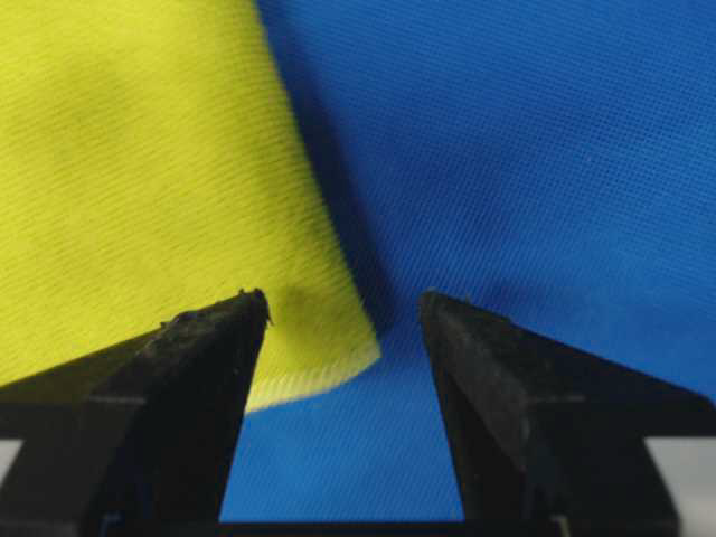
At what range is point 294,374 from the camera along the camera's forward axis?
182 mm

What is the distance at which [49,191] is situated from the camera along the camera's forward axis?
17.7cm

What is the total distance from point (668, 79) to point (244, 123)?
0.106 meters

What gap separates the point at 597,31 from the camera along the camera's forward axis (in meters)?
0.182

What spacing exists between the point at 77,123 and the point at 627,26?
0.138m

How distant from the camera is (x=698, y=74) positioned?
18.1cm

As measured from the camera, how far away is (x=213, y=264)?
0.176 meters

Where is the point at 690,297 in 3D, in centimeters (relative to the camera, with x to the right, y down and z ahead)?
(8.5, 0.5, 18.4)

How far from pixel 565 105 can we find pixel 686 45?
3.3 cm

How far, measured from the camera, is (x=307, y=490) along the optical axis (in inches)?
7.68

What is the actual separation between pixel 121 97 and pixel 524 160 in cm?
10.1

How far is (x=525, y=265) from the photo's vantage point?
0.186 meters

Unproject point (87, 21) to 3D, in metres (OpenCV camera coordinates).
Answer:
(-0.065, -0.063, 0.177)

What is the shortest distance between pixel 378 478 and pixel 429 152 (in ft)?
0.284

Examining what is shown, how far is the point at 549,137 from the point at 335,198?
0.186 ft

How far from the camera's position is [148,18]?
175 mm

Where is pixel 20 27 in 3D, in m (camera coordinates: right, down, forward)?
(-0.081, -0.062, 0.178)

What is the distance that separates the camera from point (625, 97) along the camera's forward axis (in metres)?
0.182
